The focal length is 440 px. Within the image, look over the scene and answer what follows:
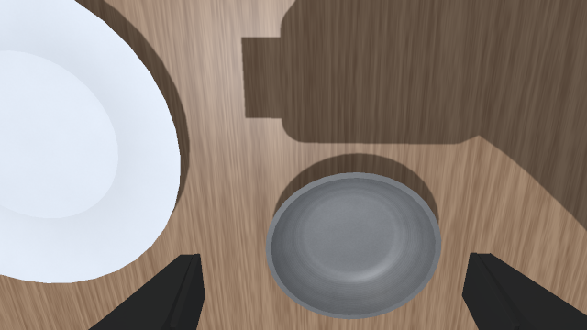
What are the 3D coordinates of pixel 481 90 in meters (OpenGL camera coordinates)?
(0.091, 0.036, -0.215)

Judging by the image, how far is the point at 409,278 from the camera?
245 millimetres

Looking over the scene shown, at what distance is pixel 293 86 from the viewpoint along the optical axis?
21.7 cm

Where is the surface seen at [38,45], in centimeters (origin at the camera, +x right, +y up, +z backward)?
(-12.0, 5.6, -20.7)

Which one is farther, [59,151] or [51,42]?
[59,151]

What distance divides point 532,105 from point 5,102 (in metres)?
0.263

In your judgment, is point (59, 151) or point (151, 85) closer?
point (151, 85)

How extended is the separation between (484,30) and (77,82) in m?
0.196

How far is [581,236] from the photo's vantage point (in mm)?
245

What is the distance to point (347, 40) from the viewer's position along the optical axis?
0.208 meters

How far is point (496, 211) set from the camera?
241 millimetres

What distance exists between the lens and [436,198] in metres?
0.239

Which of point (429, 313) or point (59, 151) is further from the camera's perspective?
point (429, 313)

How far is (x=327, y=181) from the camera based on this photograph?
0.710 feet

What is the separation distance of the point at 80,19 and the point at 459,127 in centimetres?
18.6

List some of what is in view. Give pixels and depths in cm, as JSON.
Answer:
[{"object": "bowl", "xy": [353, 246], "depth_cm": 24.8}, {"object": "plate", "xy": [78, 146], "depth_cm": 23.0}]

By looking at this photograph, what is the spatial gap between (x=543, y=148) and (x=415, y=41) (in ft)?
0.291

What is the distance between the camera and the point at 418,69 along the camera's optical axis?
212 millimetres
